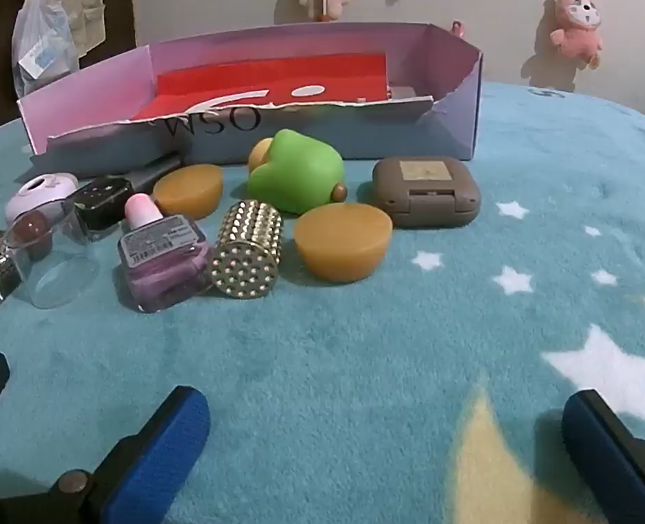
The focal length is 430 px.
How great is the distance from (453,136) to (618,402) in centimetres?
17.7

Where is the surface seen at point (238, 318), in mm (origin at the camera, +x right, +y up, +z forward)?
(-29, -19, 146)

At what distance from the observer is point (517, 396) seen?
0.108 meters

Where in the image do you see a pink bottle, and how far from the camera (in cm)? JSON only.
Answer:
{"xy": [164, 257], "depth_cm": 14.7}

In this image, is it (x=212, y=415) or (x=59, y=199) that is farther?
(x=59, y=199)

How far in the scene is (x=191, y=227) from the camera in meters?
0.163

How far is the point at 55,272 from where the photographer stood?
0.592 ft

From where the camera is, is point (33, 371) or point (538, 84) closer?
point (33, 371)

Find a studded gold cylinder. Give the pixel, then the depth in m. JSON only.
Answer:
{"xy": [247, 253], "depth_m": 0.146}

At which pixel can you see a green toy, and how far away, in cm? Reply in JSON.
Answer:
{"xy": [299, 170], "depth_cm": 18.6}

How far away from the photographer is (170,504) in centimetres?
8.9

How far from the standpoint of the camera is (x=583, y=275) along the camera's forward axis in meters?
0.148

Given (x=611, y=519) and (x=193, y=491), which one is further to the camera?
(x=193, y=491)

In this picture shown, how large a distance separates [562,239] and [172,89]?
420mm

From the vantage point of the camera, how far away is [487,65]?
3.672 feet

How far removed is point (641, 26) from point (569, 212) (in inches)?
52.24

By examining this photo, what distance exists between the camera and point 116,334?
5.63 inches

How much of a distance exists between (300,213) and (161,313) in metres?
0.079

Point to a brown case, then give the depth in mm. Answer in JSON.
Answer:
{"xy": [427, 194], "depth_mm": 177}

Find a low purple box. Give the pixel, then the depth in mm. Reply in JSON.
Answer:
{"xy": [339, 119], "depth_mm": 227}

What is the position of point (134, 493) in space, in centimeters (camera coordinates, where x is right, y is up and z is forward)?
(-4.0, -4.6, 7.1)

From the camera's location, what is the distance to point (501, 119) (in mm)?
315
